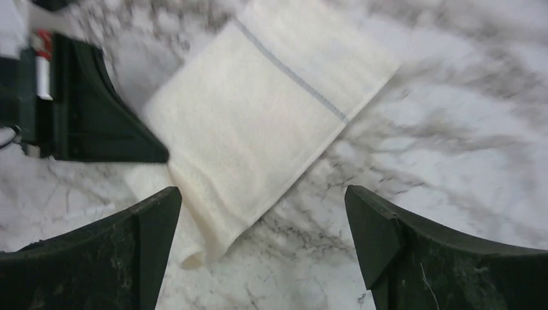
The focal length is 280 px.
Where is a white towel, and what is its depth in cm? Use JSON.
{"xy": [248, 113], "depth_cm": 25.1}
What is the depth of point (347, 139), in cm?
24.5
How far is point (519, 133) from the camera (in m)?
0.22
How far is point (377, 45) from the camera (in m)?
0.26
